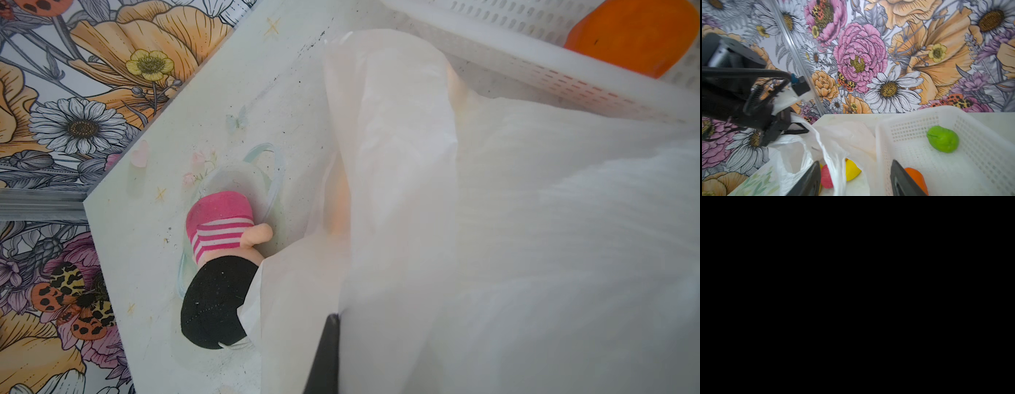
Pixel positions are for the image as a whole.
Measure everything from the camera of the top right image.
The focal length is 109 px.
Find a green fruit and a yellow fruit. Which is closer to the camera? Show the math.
Green fruit: at (942, 141), depth ≈ 31.6 cm
Yellow fruit: at (852, 169), depth ≈ 36.3 cm
Compare the depths: 31.6 < 36.3
Closer: green fruit
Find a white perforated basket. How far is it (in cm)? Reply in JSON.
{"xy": [878, 144], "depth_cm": 32.5}
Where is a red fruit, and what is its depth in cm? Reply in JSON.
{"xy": [826, 176], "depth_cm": 35.4}
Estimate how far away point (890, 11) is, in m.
0.46
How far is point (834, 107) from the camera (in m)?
0.94
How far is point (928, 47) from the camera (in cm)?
44.5
